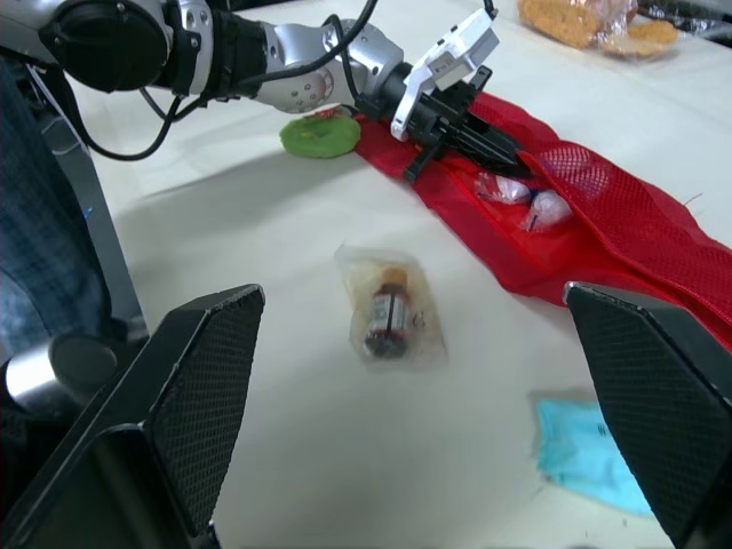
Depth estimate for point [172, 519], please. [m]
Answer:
0.062 meters, roughly.
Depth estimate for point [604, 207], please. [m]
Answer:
0.332 meters, roughly.
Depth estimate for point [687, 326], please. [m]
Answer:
0.070 meters, roughly.
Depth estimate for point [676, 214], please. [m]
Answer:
0.350 meters, roughly.
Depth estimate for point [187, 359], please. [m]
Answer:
0.064 meters, roughly.
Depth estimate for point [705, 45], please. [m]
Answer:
0.615 meters, roughly.
